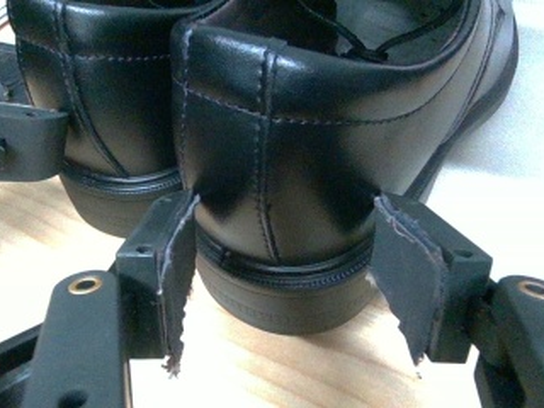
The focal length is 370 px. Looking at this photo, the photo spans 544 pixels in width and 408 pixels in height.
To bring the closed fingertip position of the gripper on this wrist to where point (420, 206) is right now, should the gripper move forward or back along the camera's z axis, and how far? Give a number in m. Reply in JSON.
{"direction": "back", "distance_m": 0.022}

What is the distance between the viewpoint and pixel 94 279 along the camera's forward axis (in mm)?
63

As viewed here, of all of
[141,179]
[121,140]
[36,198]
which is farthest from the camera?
[36,198]

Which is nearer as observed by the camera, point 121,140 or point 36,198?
point 121,140

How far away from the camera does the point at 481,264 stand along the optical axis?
69mm

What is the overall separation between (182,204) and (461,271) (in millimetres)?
61

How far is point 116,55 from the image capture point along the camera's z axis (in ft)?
0.315

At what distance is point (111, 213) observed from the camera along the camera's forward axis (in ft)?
0.535

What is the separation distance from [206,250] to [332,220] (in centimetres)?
4.1

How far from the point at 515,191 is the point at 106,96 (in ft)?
0.600

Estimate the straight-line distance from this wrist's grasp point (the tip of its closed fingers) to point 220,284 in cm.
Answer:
2.9

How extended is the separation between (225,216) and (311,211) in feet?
0.074

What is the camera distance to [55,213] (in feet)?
0.626

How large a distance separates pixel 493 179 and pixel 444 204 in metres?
0.029

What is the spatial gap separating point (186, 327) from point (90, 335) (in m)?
0.111

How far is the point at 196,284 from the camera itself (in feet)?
0.543

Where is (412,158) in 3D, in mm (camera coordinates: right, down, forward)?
(36, -12, 99)

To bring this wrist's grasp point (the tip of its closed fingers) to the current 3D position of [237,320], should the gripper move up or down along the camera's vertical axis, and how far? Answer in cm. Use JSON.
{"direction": "down", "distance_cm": 4.3}

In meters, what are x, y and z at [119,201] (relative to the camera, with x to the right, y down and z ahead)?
(-0.066, -0.001, 0.155)

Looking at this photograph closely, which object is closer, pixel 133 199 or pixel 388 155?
pixel 388 155

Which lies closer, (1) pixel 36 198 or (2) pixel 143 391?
(2) pixel 143 391

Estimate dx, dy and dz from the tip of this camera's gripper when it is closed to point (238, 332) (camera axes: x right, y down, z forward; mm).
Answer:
(-15, 47, 41)

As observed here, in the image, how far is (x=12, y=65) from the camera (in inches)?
5.67

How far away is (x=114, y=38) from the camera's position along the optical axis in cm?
9.3

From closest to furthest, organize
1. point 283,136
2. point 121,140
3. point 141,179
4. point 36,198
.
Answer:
point 283,136 < point 121,140 < point 141,179 < point 36,198

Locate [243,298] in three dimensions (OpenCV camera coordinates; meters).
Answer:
(-0.009, 0.030, 0.116)

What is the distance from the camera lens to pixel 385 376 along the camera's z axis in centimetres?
14.3
